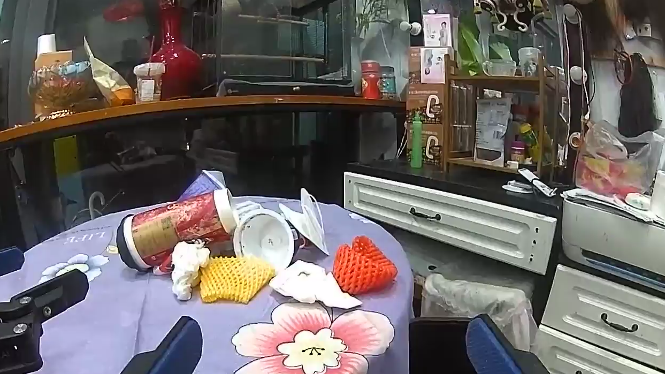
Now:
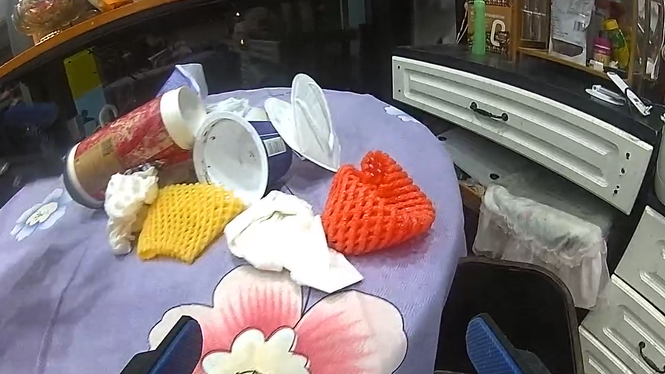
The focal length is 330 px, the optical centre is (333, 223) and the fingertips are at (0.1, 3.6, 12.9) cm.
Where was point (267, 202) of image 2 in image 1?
[295, 267]
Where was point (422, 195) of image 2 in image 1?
[389, 261]
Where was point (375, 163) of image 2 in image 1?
[361, 242]
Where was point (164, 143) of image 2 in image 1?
[215, 226]
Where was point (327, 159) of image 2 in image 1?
[322, 246]
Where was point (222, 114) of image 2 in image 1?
[257, 210]
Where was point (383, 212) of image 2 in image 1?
[371, 266]
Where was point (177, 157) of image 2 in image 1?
[221, 237]
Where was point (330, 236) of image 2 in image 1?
[340, 283]
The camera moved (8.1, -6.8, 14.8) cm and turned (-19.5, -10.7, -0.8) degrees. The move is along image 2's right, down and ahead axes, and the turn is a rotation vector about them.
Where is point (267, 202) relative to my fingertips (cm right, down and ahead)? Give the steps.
Same point in image 1: (295, 267)
Lens distortion: small
Without the rotation = (295, 267) rotated by (19.5, 10.7, 0.8) degrees = (358, 153)
Parallax in x = 358 - 267 = 91 px
Pixels from centre = 358 - 333 = 25 px
Depth = (focal length * move right - pixels from centre * move ahead) / parallax = (330 * 8.1 - 25 * 14.8) / 91 = (2673 - 370) / 91 = 2303 / 91 = 25.3 cm
Right of the camera = (x - centre x) * depth / focal length = (267 - 333) * 25.3 / 330 = -5.1 cm
Down from the camera = (y - centre y) * depth / focal length = (202 - 223) * 25.3 / 330 = -1.6 cm
Offset = (right, down, depth) - fingertips = (-5.1, -1.6, 25.3) - (0.1, 3.6, 12.9) = (-5.2, -5.2, 12.4) cm
Would the fingertips close on that exact spot? no
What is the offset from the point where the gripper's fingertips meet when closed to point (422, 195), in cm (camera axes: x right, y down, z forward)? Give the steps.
Same point in image 1: (389, 261)
Lens distortion: small
Without the rotation = (389, 261) rotated by (19.5, 10.7, 0.8) degrees = (458, 147)
Parallax in y = 147 - 195 = -48 px
Pixels from centre = 147 - 223 = -76 px
Depth = (focal length * move down - pixels from centre * move ahead) / parallax = (330 * (-6.8) - (-76) * 14.8) / (-48) = (-2244 - (-1124.8)) / (-48) = -1119.2 / (-48) = 23.3 cm
Right of the camera ≈ 6.5 cm
Down from the camera ≈ -2.1 cm
Offset = (right, down, depth) - fingertips = (6.5, -2.1, 23.3) - (0.1, 3.6, 12.9) = (6.4, -5.7, 10.4) cm
Would the fingertips close on that exact spot? no
